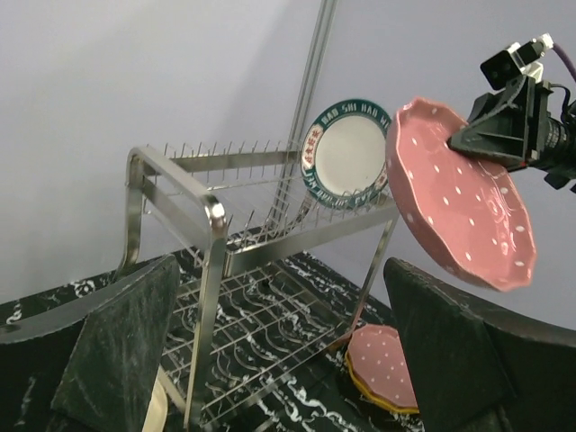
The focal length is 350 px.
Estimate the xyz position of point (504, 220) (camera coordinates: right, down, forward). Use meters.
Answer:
(0.225, 0.001, 0.363)

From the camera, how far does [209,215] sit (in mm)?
335

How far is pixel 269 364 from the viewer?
0.69 meters

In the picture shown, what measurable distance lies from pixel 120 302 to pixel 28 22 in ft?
2.04

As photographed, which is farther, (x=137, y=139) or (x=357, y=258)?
(x=357, y=258)

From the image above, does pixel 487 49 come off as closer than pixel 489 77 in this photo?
No

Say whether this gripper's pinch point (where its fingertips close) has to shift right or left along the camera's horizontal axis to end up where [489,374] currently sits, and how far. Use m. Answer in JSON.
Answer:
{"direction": "right", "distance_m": 0.044}

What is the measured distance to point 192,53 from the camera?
28.42 inches

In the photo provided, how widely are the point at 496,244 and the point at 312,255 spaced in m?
0.78

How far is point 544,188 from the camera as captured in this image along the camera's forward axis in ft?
2.29

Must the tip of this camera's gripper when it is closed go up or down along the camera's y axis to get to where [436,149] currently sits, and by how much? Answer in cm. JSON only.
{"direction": "up", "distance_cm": 8.9}

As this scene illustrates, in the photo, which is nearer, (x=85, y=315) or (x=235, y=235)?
(x=85, y=315)

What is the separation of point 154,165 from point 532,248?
40.1 cm

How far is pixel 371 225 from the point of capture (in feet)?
1.83

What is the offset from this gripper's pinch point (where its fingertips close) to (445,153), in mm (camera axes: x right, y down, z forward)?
(161, -86, 206)

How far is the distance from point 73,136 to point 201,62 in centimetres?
29.9

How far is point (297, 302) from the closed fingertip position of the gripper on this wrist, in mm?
755

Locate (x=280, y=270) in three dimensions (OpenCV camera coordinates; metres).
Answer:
(-0.025, 0.142, 0.980)

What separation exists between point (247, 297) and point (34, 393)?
0.81 m

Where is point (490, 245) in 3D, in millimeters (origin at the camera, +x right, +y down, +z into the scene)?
(190, 24, 330)

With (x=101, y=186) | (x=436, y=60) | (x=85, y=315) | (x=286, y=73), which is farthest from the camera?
(x=286, y=73)

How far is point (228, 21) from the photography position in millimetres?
749

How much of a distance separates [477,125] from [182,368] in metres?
0.60

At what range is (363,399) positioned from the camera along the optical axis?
67.3 cm

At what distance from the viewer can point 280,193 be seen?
1157 mm

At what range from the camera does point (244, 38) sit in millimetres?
797

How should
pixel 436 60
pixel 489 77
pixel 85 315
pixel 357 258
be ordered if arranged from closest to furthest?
pixel 85 315 < pixel 489 77 < pixel 436 60 < pixel 357 258
